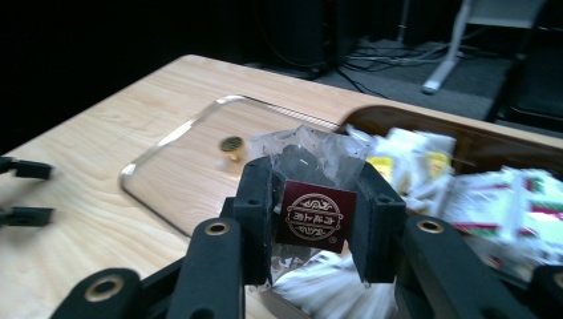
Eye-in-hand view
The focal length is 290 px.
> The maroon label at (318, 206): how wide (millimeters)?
21 mm wide.
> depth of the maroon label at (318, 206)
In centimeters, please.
That's 8.7 cm.
